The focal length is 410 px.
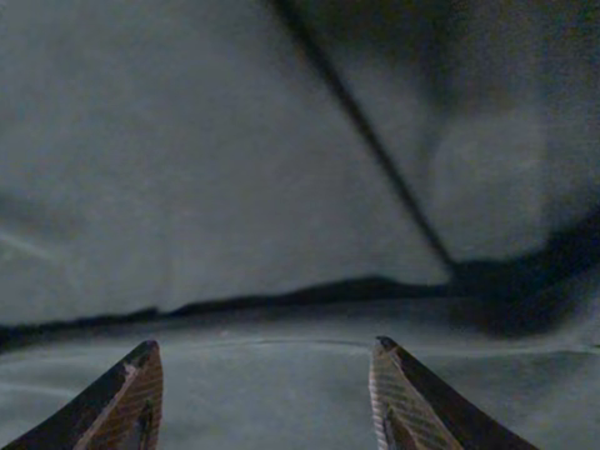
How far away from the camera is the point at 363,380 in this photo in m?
0.21

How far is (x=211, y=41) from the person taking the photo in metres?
0.18

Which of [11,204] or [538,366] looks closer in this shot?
[538,366]

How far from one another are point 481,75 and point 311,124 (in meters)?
0.07

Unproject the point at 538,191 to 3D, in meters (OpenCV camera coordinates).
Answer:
(0.094, -0.013, 0.169)

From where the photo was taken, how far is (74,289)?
243 mm

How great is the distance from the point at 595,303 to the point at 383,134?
0.11 meters

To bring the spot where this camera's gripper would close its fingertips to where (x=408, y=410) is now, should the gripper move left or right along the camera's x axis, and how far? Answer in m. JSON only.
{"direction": "right", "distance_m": 0.027}

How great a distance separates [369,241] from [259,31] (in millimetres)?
104

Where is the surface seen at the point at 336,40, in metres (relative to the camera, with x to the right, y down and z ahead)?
(0.015, -0.075, 0.166)

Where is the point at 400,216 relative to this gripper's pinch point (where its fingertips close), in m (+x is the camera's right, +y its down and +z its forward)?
(0.053, -0.038, 0.089)

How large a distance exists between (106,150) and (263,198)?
0.09 metres

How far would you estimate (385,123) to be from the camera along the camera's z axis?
0.17 meters

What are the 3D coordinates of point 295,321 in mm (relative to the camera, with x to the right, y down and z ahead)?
(-3, 50, 212)

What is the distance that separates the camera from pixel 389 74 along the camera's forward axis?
0.17 metres

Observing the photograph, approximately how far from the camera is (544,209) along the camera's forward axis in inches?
6.69

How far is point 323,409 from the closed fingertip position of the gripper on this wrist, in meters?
0.15

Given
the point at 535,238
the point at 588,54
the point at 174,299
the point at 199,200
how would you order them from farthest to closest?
the point at 174,299 > the point at 199,200 > the point at 535,238 > the point at 588,54

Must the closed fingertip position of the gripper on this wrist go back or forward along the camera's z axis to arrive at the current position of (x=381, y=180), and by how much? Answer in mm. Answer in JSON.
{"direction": "forward", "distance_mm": 85}

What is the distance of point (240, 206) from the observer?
0.20 metres

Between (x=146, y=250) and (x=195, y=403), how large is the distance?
0.10 metres

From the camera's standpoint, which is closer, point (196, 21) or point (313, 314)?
point (196, 21)

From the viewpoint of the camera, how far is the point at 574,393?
191 millimetres

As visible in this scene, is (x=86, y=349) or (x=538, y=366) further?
(x=86, y=349)

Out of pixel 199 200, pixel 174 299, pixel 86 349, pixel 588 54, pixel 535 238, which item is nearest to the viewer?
pixel 588 54

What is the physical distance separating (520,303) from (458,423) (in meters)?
0.14

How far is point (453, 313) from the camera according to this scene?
0.627 ft
